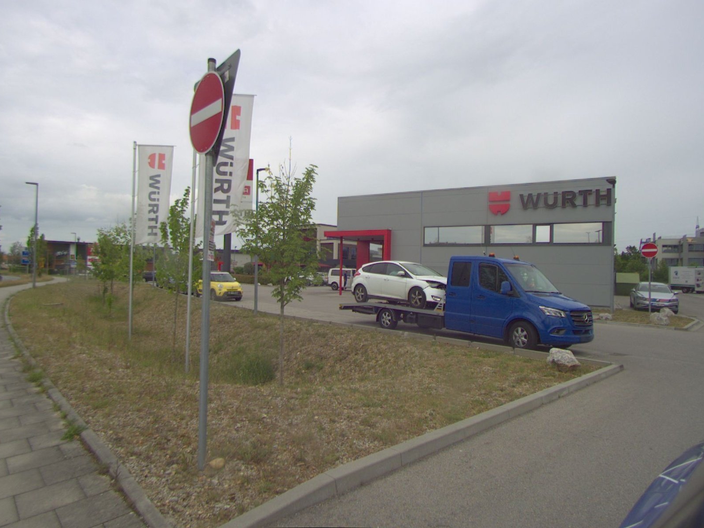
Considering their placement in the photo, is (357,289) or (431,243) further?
(431,243)

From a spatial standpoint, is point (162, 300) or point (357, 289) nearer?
point (357, 289)

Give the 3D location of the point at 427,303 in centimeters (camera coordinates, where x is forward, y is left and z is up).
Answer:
(1295, -218, -111)

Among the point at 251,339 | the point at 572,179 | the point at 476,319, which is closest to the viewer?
the point at 476,319

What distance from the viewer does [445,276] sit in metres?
13.3

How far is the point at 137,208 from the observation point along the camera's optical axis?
1711 centimetres

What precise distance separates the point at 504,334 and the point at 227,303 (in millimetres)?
14940

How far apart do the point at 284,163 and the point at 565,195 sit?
63.8 feet

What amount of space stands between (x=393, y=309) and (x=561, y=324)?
5.08m

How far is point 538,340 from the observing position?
10289 millimetres

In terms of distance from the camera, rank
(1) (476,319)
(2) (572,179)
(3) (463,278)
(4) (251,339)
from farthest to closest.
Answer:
1. (2) (572,179)
2. (4) (251,339)
3. (3) (463,278)
4. (1) (476,319)

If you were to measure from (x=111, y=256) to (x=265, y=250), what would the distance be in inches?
862

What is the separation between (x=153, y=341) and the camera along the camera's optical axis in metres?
18.1

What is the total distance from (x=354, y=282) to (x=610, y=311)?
11.9 metres

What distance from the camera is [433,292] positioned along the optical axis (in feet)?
42.1

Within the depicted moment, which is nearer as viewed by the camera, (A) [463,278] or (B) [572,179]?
(A) [463,278]

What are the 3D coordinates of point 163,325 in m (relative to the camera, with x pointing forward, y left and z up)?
(21.12, 9.37, -2.96)

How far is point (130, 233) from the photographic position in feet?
64.0

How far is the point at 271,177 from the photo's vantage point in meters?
9.80

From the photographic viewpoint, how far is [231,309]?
64.1 feet

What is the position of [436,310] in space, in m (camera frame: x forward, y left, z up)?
(12.46, -2.35, -1.25)

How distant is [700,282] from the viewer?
50.7m

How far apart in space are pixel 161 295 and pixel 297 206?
22.7 metres
